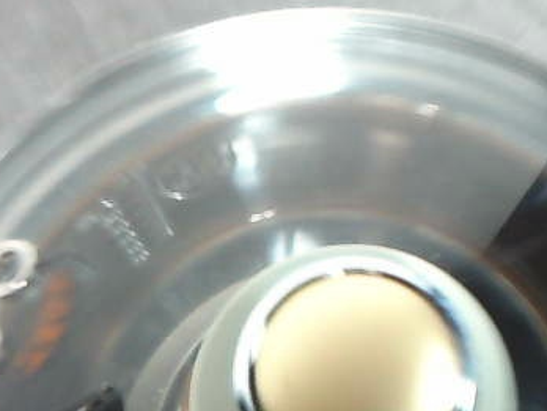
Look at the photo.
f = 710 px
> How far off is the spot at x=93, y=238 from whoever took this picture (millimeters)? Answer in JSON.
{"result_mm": 227}
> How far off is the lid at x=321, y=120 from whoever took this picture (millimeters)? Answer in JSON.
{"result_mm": 234}
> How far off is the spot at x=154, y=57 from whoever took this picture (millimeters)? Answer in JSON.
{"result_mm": 228}
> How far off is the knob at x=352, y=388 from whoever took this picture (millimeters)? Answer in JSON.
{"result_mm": 132}
